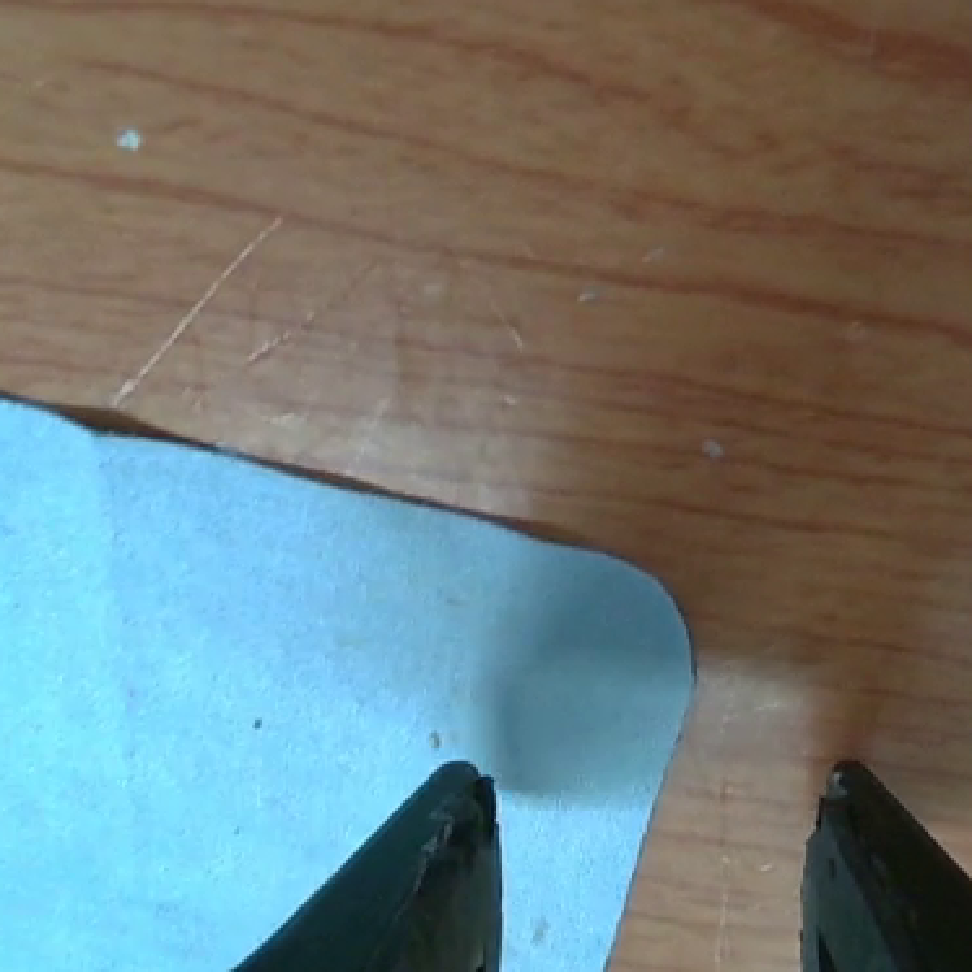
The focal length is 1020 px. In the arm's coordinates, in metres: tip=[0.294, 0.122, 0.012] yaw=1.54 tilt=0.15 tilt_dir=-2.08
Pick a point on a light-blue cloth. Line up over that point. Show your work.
Light-blue cloth: pixel (131, 679)
Where the gripper would land: (657, 772)
Error right in the image: about -0.053 m
Error up in the image: about 0.007 m
Image right, in the arm's axes = (cos(yaw), sin(yaw)) = (cos(1.54), sin(1.54)) = (0.031, 1.000)
Image up, in the arm's axes = (-sin(yaw), cos(yaw)) = (-1.000, 0.031)
Move = error right * image right + error up * image up = -0.053 * (0.031, 1.000) + 0.007 * (-1.000, 0.031) = (-0.009, -0.053) m
Target = tip + move = (0.294, 0.122) + (-0.009, -0.053) = (0.285, 0.069) m
Distance to move = sqrt((-0.009)^2 + (-0.053)^2) = 0.054 m
Lined up before moving (within 0.02 m)? 0.054 >= 0.02, so no
